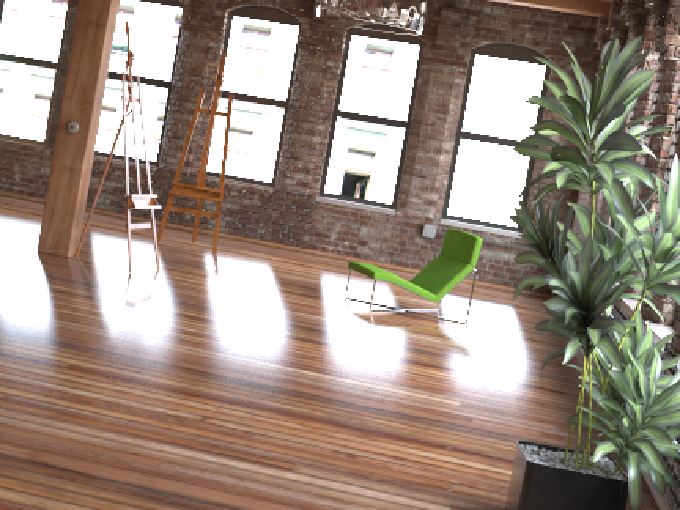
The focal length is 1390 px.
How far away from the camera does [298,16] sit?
16561 mm

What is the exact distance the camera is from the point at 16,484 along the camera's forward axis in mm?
5206

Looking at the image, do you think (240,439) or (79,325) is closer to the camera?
(240,439)

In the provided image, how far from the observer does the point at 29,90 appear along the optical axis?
17161 mm

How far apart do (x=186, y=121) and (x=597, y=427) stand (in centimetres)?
1144

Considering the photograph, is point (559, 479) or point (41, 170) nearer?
point (559, 479)

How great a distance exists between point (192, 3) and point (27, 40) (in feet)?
7.27

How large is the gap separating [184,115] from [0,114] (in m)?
2.42

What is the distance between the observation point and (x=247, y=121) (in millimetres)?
16916

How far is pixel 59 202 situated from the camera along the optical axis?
39.7 ft

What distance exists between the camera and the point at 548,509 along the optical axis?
5.87 metres

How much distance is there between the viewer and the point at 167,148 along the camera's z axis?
1690cm

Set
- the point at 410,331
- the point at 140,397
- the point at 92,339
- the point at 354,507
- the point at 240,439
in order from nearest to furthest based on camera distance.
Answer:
the point at 354,507, the point at 240,439, the point at 140,397, the point at 92,339, the point at 410,331

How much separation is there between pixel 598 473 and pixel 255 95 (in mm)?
11515

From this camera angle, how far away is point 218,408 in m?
7.19

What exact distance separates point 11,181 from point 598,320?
12.5 metres

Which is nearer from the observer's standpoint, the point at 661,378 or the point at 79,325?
the point at 661,378

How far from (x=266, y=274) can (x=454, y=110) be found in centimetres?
402

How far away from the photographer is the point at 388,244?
16.7 meters

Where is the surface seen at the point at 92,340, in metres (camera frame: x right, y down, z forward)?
(-1.50, 0.52, 8.40)

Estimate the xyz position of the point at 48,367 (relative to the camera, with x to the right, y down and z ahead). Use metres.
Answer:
(-1.56, 0.60, 7.38)

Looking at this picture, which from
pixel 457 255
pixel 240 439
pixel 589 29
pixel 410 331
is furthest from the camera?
pixel 589 29

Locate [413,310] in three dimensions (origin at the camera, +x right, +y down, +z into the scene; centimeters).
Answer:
(65, 50, 1284)
